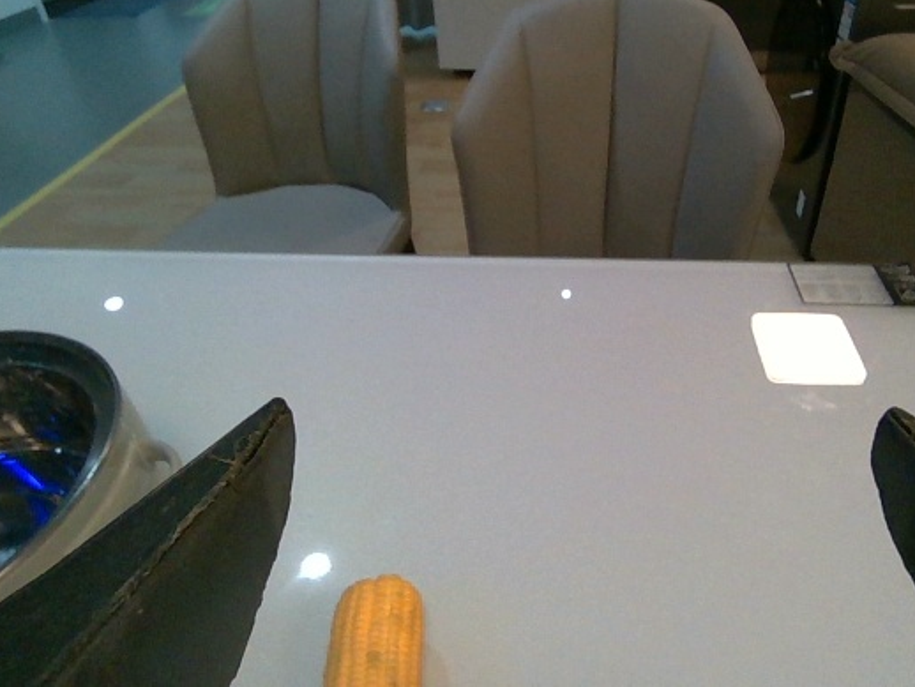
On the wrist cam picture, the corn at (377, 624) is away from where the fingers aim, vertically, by 28.3 cm down.
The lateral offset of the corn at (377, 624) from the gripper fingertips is 8.8 cm left.
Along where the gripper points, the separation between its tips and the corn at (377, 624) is 15.4 cm.
